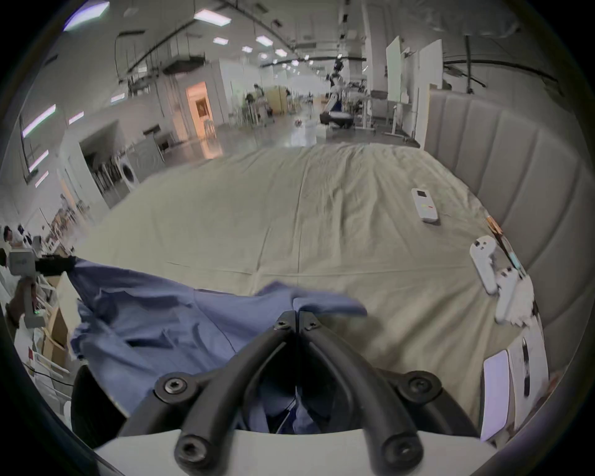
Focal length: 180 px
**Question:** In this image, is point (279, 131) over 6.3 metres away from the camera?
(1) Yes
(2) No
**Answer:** (2) No

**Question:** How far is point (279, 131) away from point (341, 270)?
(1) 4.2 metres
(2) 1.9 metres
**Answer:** (1) 4.2 metres

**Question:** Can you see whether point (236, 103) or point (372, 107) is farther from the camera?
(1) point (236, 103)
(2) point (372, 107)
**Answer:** (1) point (236, 103)

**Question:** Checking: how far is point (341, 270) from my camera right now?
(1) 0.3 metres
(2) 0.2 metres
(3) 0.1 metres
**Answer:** (1) 0.3 metres

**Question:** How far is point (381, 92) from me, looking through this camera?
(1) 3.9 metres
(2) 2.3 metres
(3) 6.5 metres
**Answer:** (2) 2.3 metres

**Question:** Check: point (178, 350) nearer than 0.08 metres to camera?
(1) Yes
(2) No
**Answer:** (2) No

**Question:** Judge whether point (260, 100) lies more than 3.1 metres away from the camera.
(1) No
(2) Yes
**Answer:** (2) Yes

